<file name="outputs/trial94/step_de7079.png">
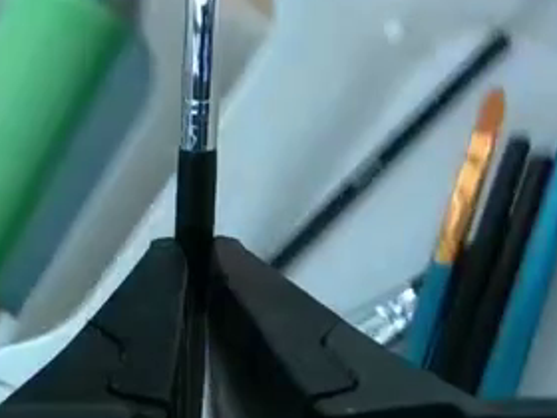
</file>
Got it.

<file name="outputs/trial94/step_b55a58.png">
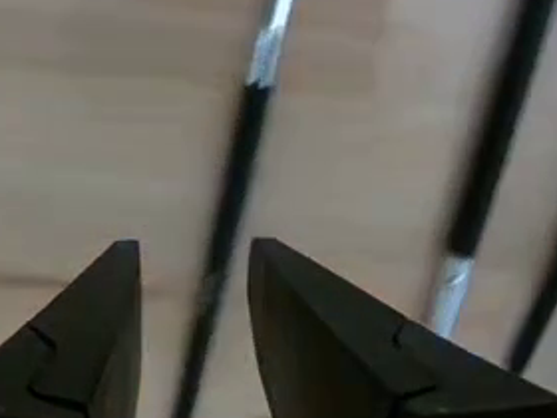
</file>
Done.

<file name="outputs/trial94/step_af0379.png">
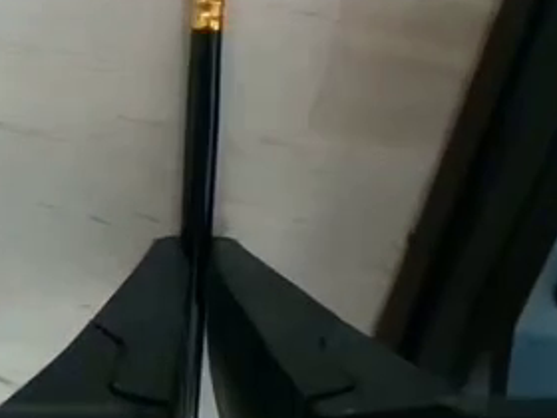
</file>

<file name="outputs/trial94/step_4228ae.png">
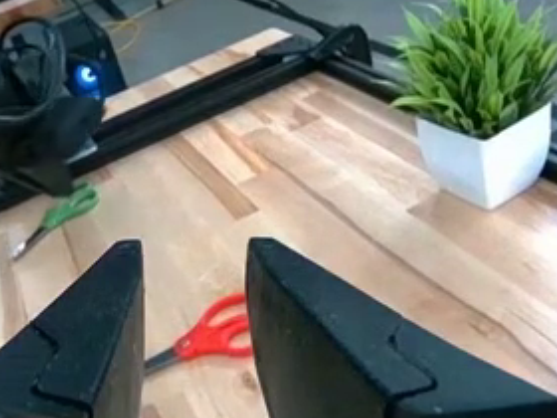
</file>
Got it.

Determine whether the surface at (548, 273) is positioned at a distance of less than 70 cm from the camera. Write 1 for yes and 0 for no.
1
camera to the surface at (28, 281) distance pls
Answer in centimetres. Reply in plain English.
The surface at (28, 281) is at a depth of 57.0 cm.
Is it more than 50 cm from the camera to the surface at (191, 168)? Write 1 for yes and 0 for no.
1
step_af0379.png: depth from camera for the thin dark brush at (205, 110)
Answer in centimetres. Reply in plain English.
From the lens, the thin dark brush at (205, 110) is about 9.8 cm away.
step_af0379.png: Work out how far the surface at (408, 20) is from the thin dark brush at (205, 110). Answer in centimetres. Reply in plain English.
Between the surface at (408, 20) and the thin dark brush at (205, 110), the distance is 3.6 cm.
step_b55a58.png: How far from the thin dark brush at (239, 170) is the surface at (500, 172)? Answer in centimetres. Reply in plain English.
The estimated distance from the thin dark brush at (239, 170) to the surface at (500, 172) is 5.9 cm.
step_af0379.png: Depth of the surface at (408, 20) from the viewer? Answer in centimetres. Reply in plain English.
From the lens, the surface at (408, 20) is about 10.7 cm away.
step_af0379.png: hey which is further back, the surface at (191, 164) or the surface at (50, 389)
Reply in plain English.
Comparing the surface at (50, 389) and the surface at (191, 164), the more distant object is the surface at (191, 164).
